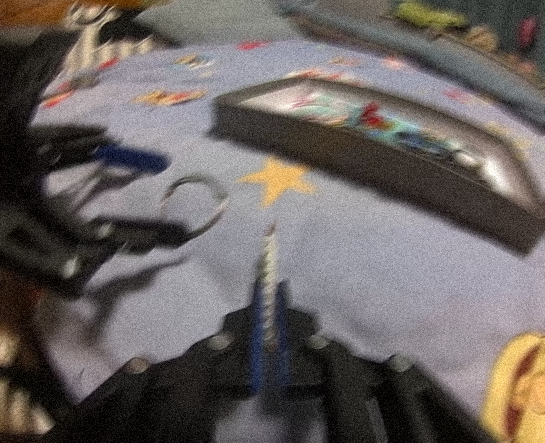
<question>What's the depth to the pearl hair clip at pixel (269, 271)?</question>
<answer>The z-distance from the camera to the pearl hair clip at pixel (269, 271) is 12.4 centimeters.</answer>
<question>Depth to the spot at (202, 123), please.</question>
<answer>The range from the camera to the spot at (202, 123) is 24.9 centimeters.</answer>
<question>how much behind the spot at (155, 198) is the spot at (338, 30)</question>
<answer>The spot at (338, 30) is more remote from the camera than the spot at (155, 198) by 80.4 centimeters.</answer>
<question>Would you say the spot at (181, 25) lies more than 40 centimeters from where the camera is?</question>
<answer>yes</answer>
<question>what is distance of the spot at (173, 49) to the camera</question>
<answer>The depth of the spot at (173, 49) is 67.1 centimeters.</answer>
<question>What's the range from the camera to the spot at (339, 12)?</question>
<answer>Along the camera's viewing axis, the spot at (339, 12) is 176.3 centimeters out.</answer>
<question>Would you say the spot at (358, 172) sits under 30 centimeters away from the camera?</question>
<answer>yes</answer>
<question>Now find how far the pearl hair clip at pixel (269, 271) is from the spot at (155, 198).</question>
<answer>The vector from the spot at (155, 198) to the pearl hair clip at pixel (269, 271) has a length of 11.2 centimeters.</answer>
